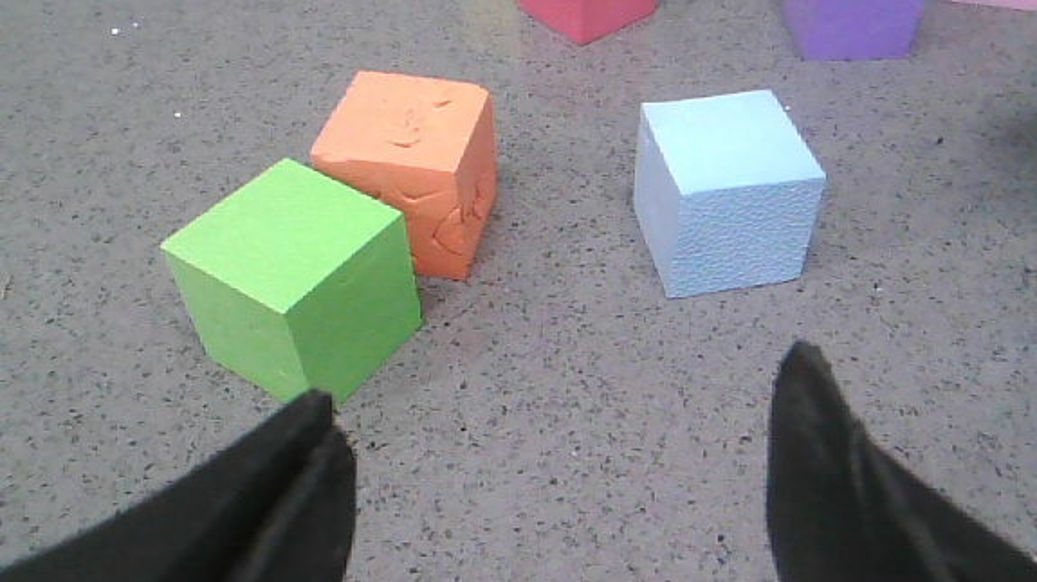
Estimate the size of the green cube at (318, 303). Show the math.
True size ~ 8.5 cm
Edges: (238, 190), (369, 375)
Size in the image = sqrt((369 - 238)**2 + (375 - 190)**2) = 227 px
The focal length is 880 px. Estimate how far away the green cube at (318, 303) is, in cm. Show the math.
Depth = focal length * true size / size in the image = 880 * 8.5 / 227 = 33.0 cm
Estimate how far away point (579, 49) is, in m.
0.519
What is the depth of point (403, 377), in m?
0.348
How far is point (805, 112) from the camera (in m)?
0.476
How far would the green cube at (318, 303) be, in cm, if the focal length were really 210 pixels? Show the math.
Depth = focal length * true size / size in the image = 210 * 8.5 / 227 = 7.9 cm
